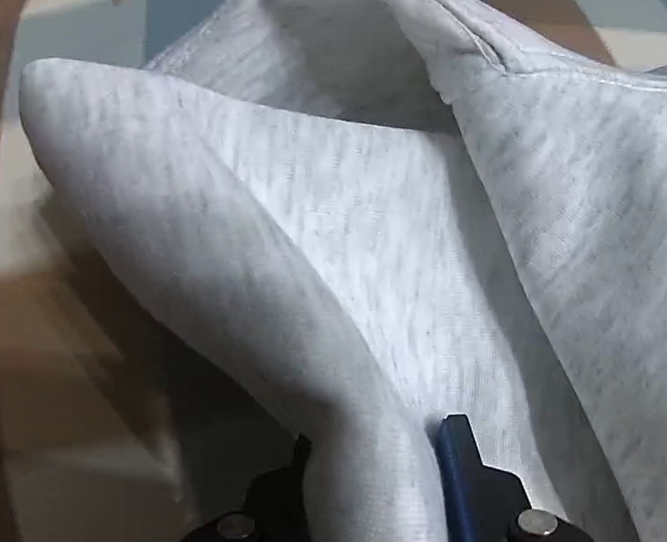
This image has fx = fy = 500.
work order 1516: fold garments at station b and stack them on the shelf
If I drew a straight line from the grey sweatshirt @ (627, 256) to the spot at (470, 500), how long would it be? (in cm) 9.4 cm
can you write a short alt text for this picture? a wrist camera view of soft, heathered pale fabric bunched up over a patterned surface, with dark gripper jaws at the bottom.
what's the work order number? 1516
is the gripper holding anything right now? yes, there's a fold of the light grey fabric between its jaws.
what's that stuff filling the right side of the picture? it's light grey heathered fabric, which looks like part of a sweatshirt.
